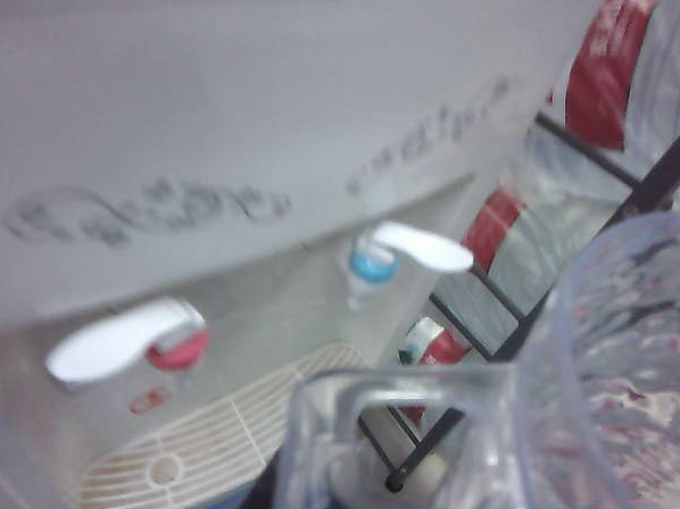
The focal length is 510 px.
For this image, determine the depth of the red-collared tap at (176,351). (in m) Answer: 0.203 m
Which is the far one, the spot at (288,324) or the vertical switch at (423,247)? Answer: The spot at (288,324)
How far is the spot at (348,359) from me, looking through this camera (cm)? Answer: 44.0 cm
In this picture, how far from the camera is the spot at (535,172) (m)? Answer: 0.542 m
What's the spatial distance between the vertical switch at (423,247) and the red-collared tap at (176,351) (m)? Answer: 0.118 m
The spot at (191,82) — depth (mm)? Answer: 132 mm
